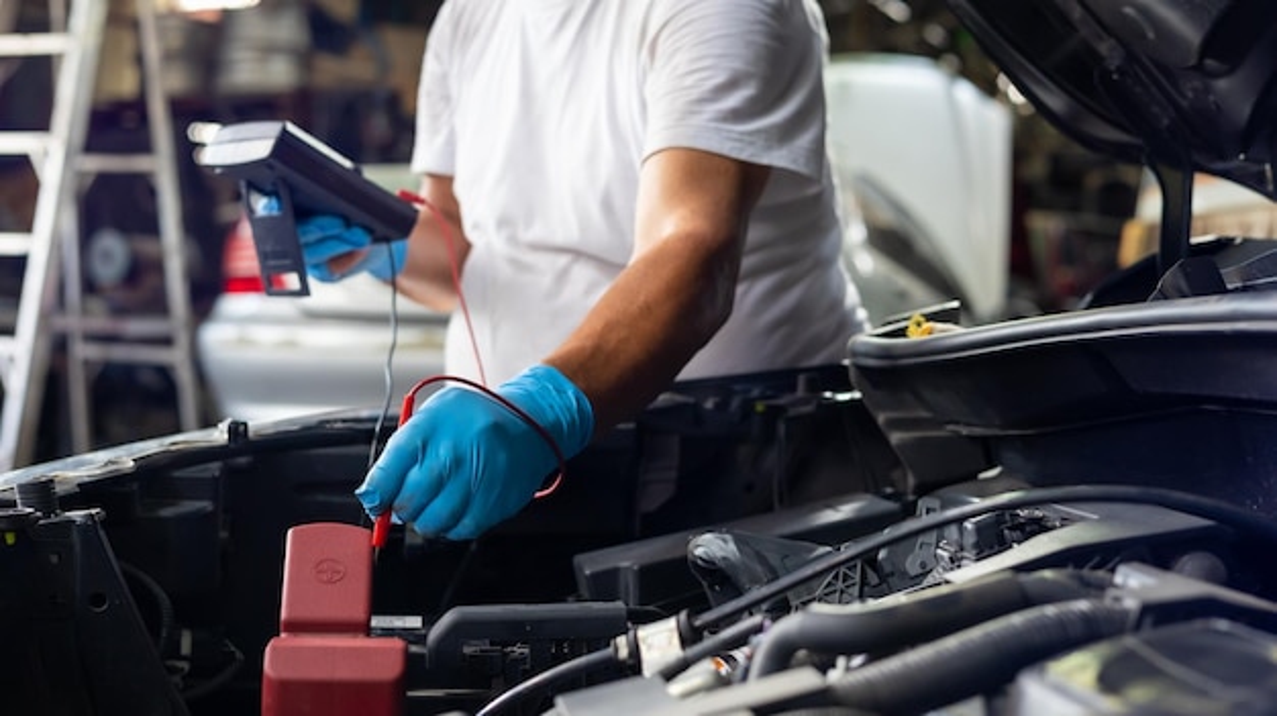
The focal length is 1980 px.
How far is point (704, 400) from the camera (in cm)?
176.0
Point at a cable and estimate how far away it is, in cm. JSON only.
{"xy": [388, 358], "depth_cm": 177.1}
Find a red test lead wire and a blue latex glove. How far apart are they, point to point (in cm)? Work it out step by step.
Red test lead wire: pixel (386, 515), depth ≈ 143.4 cm
Blue latex glove: pixel (476, 455), depth ≈ 143.2 cm
Offset across the image ≈ 7.8 cm
Depth offset = 143.4 − 143.2 = 0.2 cm
Distance = √(offset across the image² + depth offset²) = √(7.8² + 0.2²) = 7.8 cm
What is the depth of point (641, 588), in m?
1.519
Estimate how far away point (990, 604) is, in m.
1.167
